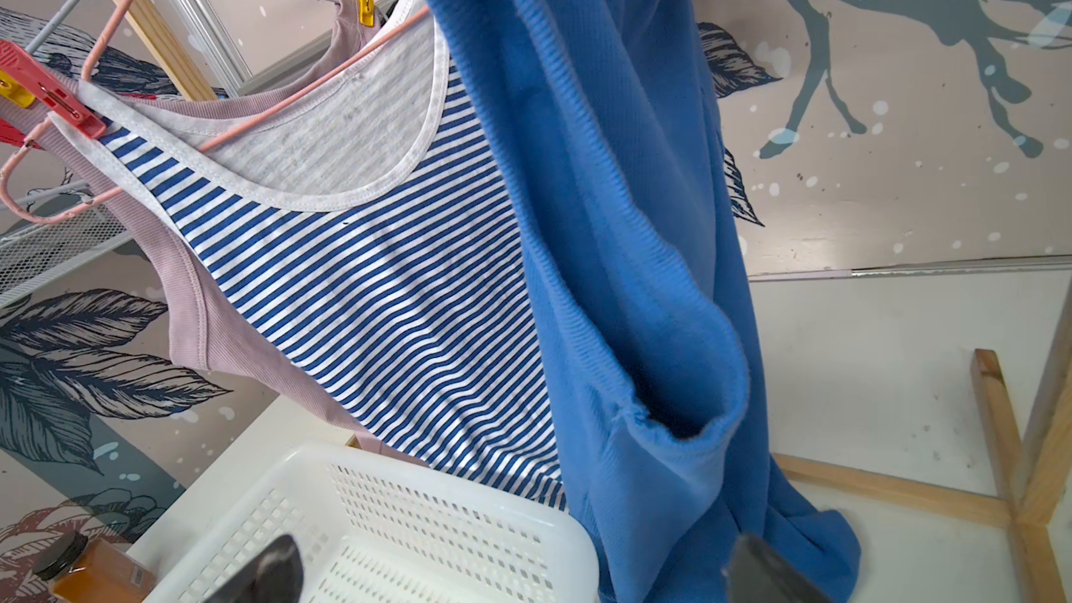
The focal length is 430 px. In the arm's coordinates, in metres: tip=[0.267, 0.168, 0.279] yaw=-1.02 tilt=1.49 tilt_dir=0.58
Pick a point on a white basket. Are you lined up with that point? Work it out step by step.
White basket: pixel (460, 486)
Going straight down, the gripper lands: below the picture
Offset right in the picture ≈ -0.096 m
Offset up in the picture ≈ 0.159 m
Picture right, in the arm's axes = (cos(yaw), sin(yaw)) = (cos(-1.02), sin(-1.02)) = (0.523, -0.852)
Picture up, in the arm's axes = (-sin(yaw), cos(yaw)) = (0.852, 0.523)
Move = offset right * picture right + offset up * picture up = -0.096 * (0.523, -0.852) + 0.159 * (0.852, 0.523) = (0.085, 0.165) m
Goal = tip + move = (0.267, 0.168) + (0.085, 0.165) = (0.352, 0.333) m
Distance to move = sqrt(0.085^2 + 0.165^2) = 0.186 m
Lined up (within 0.02 m)? 0.186 >= 0.02, so no
